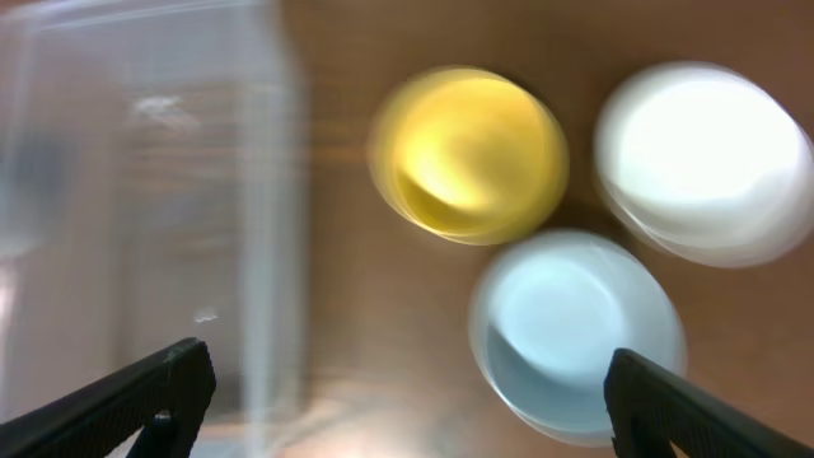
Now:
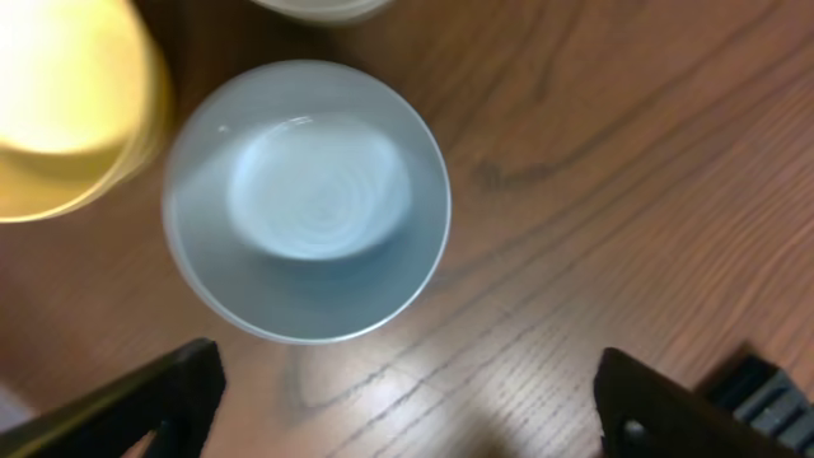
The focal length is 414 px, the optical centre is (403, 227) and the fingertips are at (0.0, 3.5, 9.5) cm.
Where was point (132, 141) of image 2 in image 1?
[495, 225]
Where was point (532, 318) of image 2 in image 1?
out of view
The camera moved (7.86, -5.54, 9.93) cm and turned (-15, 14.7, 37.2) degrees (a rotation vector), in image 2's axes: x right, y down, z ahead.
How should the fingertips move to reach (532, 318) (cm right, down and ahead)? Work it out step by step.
Same point in image 1: out of view, so can't triangulate
Depth: about 23.7 cm
Right of the camera = (x - centre x) * depth / focal length = (532 - 403) * 23.7 / 414 = 7.4 cm
Down from the camera = (y - centre y) * depth / focal length = (318 - 227) * 23.7 / 414 = 5.2 cm
From the fingertips = (right, down, depth) - fingertips = (7.4, 5.2, 23.7) - (0.0, 3.5, 9.5) = (7.4, 1.7, 14.2) cm
Would the fingertips close on that exact spot? no
